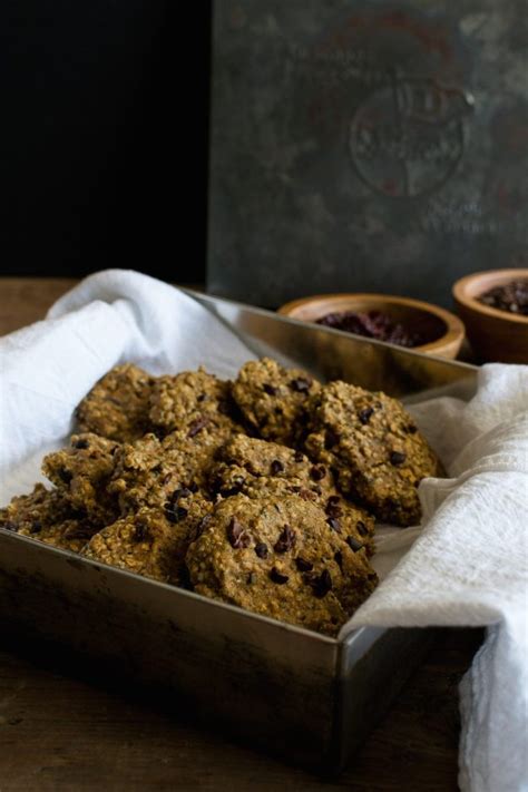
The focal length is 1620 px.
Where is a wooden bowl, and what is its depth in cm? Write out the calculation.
Location: (397, 310)
Edge pixels: (283, 305), (463, 332)
Size in pixels = √((463 - 283)² + (332 - 305)²) = 182 px
Physical size ≈ 10.9 cm
Distance = focal length · physical size / size in pixels = 1620 · 10.9 / 182 = 97.0 cm
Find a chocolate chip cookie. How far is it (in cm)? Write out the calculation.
Location: (280, 561)
Edge pixels: (199, 535), (369, 593)
Size in pixels = √((369 - 199)² + (593 - 535)²) = 180 px
Physical size ≈ 7.5 cm
Distance = focal length · physical size / size in pixels = 1620 · 7.5 / 180 = 67.5 cm
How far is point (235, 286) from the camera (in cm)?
109.8
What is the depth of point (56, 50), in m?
1.10
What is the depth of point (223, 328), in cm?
89.5
